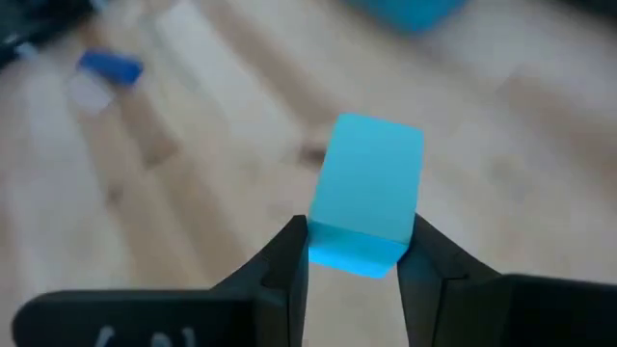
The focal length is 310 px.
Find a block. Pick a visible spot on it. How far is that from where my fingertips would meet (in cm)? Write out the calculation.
Where the fingertips would meet: pixel (339, 228), depth: about 10.9 cm
Block: pixel (362, 207), depth: about 9.5 cm
Forward = object depth - fingertip depth = 9.5 - 10.9 = -1.4 cm
Right of the fingertips: about 0.6 cm
Down from the fingertips: about -0.9 cm
Distance = sqrt(forward^2 + right^2 + down^2) = sqrt((-1.4)^2 + 0.6^2 + (-0.9)^2) = 1.8 cm
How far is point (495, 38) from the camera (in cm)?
28.1
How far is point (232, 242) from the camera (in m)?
0.249
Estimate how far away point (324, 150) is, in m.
0.268
